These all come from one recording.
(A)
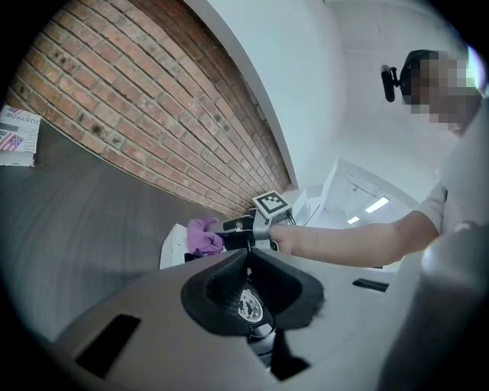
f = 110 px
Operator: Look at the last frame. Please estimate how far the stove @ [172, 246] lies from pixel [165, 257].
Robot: About 3.7 centimetres
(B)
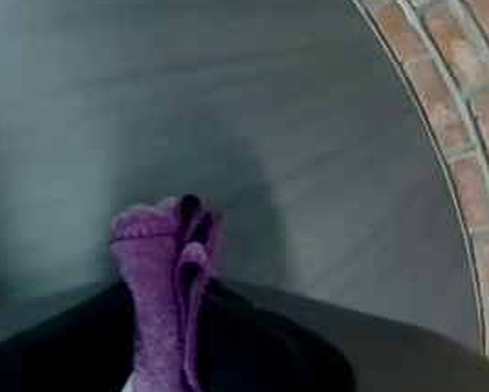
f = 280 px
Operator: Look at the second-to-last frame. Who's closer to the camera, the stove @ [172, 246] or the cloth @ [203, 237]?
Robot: The stove
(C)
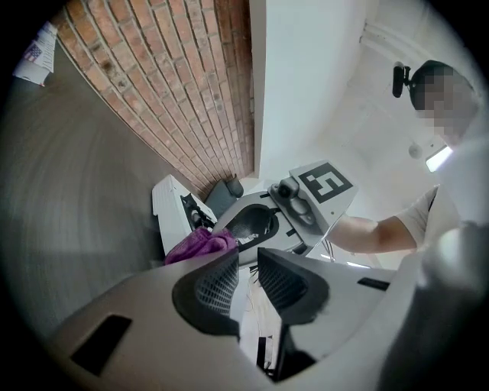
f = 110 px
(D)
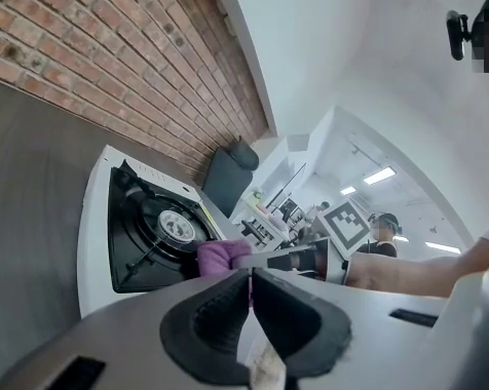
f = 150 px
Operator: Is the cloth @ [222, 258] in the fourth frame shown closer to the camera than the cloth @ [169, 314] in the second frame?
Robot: Nope
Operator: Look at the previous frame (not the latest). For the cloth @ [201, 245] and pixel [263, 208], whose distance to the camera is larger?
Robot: Pixel [263, 208]
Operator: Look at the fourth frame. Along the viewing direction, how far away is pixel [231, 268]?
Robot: About 19.1 centimetres
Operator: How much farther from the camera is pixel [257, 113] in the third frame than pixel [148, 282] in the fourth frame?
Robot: 57.7 centimetres
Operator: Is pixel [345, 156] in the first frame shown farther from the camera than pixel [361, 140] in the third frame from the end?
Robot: Yep
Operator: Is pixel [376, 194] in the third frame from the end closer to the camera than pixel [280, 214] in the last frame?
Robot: Yep
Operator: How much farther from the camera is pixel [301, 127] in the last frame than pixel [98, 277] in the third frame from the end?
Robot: 118.7 centimetres
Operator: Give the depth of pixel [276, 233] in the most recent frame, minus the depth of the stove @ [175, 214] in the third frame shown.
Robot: 125.4 centimetres
